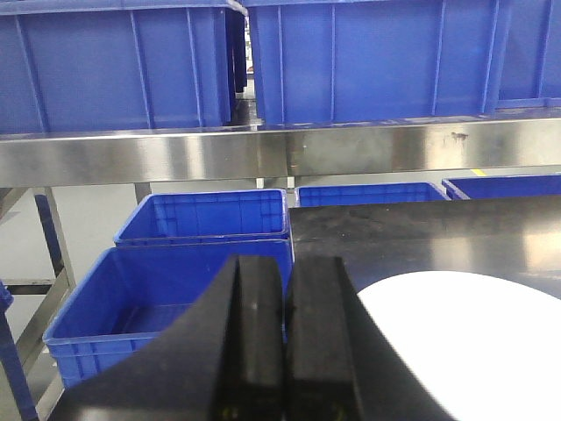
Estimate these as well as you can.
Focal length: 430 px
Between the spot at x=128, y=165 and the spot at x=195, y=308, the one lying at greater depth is the spot at x=128, y=165.
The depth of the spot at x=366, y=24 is fifty-three centimetres.
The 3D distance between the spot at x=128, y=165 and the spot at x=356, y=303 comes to forty-seven centimetres.
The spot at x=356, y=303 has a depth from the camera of nine centimetres.
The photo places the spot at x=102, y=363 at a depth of eighty centimetres.
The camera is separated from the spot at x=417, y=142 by fifty-three centimetres.
